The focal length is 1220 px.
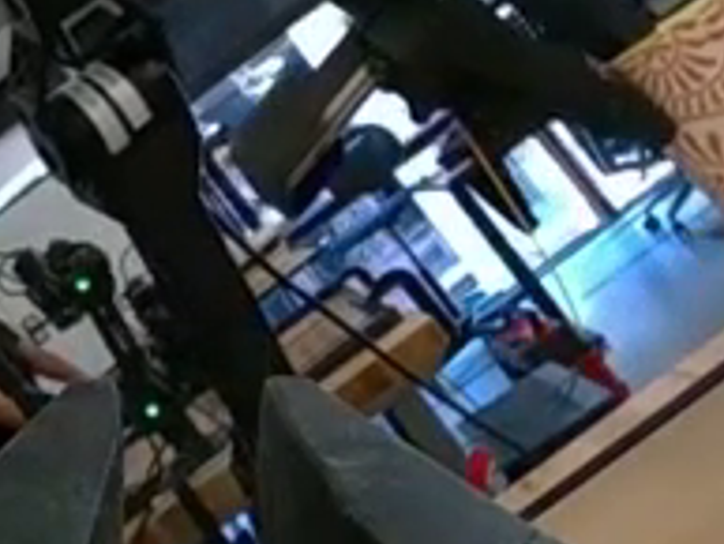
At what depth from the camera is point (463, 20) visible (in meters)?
0.366

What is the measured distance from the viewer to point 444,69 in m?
0.371

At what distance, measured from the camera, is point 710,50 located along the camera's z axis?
352 millimetres

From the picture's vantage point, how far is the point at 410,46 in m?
0.367

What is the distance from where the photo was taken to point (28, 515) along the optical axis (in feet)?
0.245

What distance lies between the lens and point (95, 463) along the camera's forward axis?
0.275 feet
